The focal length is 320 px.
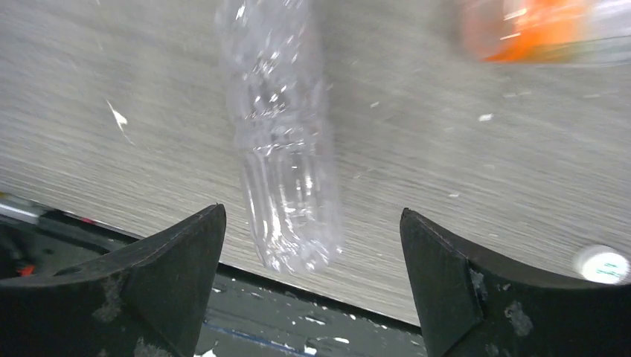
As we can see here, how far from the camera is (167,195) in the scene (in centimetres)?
26.5

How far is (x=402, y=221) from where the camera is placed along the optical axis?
0.484 feet

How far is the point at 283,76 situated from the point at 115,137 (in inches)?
5.62

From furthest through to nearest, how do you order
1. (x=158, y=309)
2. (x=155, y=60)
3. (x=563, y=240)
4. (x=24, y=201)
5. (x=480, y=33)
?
(x=24, y=201), (x=563, y=240), (x=155, y=60), (x=480, y=33), (x=158, y=309)

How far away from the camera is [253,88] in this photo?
23.2cm

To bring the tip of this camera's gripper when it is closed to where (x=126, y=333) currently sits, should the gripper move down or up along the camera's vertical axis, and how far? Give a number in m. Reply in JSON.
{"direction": "down", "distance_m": 0.020}

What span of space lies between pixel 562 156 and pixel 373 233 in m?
0.149

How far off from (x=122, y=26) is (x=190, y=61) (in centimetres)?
5.3

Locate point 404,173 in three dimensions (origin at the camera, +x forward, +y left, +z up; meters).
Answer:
(0.245, -0.066, 0.004)

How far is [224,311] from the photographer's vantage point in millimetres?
299

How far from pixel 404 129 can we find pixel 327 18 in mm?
93

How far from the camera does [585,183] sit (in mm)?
238

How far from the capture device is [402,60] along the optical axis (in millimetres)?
219

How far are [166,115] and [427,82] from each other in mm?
193

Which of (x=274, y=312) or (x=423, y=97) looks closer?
(x=423, y=97)

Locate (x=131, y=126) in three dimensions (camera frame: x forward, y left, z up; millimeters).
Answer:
(248, 144, 41)

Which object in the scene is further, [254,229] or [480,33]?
[254,229]

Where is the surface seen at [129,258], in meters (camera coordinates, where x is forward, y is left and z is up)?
(0.086, 0.051, -0.021)

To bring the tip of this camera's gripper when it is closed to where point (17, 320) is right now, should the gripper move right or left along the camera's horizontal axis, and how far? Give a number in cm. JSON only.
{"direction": "left", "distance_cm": 4.5}

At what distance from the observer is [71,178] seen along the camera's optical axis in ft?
0.874

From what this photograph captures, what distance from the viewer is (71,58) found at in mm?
234

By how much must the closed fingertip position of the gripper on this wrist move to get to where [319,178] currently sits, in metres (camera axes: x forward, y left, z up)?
(0.101, -0.005, 0.018)

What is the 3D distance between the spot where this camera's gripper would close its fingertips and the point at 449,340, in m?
0.076

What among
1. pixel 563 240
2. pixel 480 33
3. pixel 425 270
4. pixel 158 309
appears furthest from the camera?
pixel 563 240

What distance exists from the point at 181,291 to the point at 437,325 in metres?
0.083

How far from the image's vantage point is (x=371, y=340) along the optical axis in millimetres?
300

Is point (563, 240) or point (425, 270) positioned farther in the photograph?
point (563, 240)
